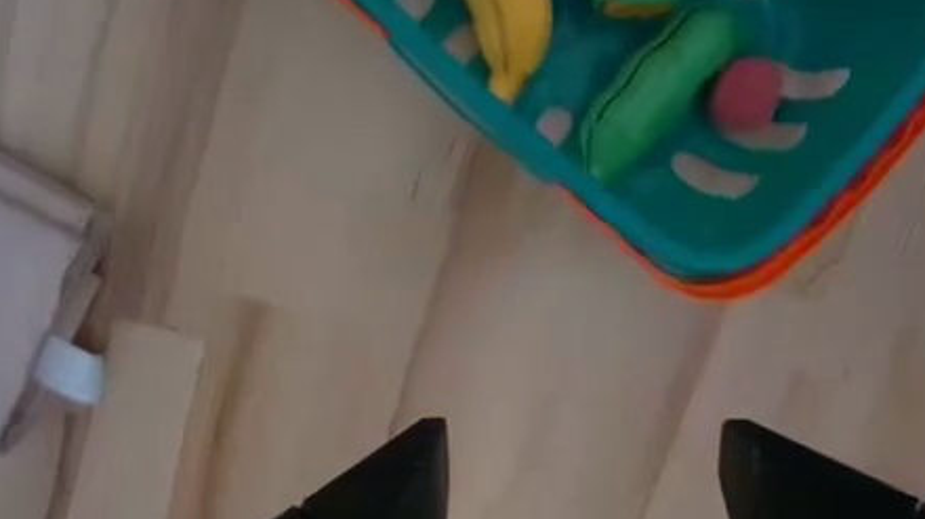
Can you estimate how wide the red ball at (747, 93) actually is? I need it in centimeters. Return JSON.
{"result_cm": 3.0}
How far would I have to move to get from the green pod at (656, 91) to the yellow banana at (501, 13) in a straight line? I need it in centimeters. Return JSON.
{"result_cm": 7.2}
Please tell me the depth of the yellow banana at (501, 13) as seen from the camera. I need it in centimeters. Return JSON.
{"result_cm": 26.6}
